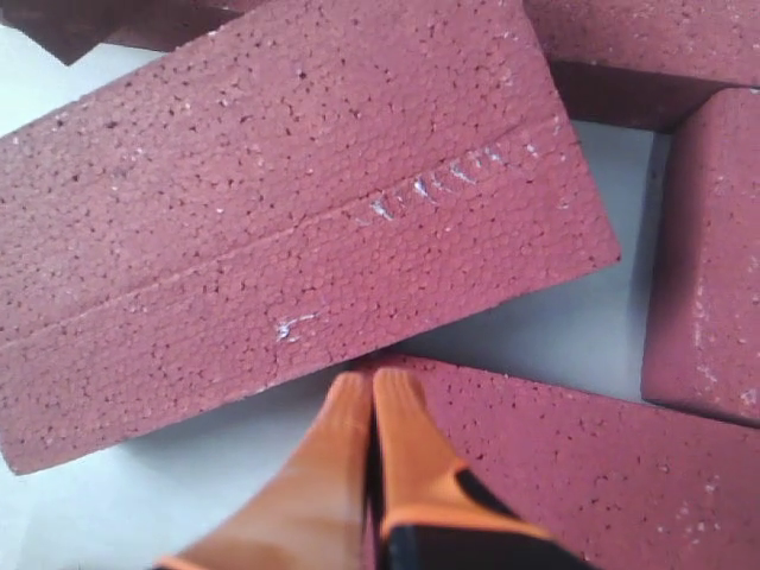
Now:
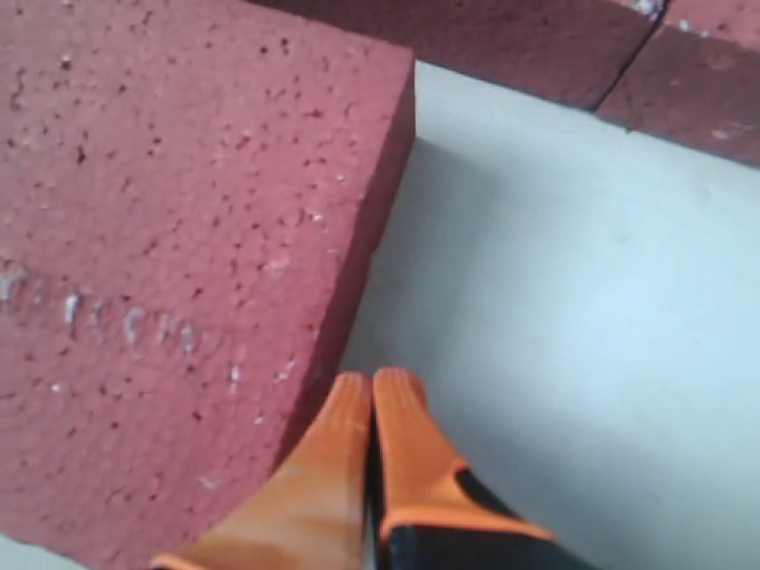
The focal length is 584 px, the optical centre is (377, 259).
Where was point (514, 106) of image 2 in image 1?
hidden
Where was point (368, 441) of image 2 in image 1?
on the gripper
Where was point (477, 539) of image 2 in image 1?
on the gripper
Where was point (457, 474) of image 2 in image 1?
on the gripper
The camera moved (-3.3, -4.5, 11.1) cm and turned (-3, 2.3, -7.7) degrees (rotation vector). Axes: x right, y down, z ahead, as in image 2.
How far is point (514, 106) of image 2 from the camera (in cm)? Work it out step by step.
Match in image 1: hidden, so can't triangulate
Depth ≈ 16.3 cm
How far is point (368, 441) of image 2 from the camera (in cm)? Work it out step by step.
Match in image 1: it moves with the camera, so can't triangulate
Depth ≈ 9.5 cm
